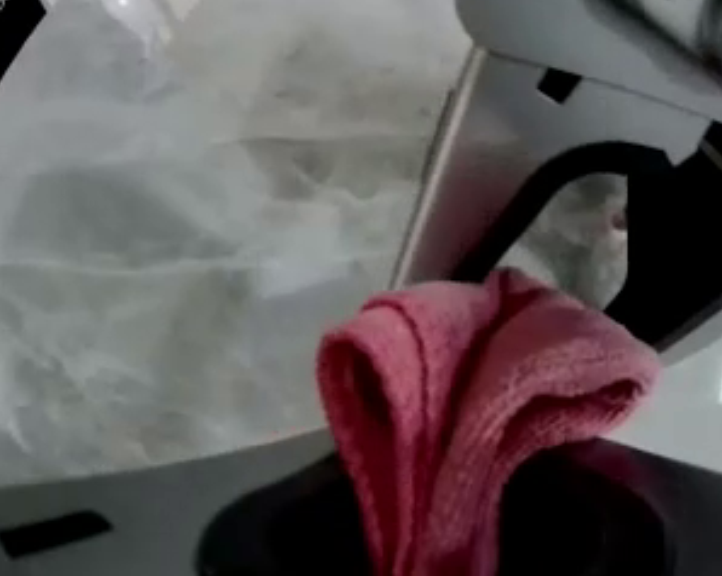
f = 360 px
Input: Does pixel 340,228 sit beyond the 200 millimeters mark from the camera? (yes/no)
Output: no
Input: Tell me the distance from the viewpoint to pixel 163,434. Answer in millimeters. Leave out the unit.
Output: 132
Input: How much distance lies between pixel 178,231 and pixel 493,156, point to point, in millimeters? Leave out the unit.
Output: 118
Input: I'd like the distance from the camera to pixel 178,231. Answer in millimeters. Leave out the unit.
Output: 135
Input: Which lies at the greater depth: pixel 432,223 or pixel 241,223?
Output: pixel 241,223
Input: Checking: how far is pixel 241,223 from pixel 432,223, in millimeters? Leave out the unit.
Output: 82
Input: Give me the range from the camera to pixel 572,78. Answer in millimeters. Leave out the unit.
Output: 49
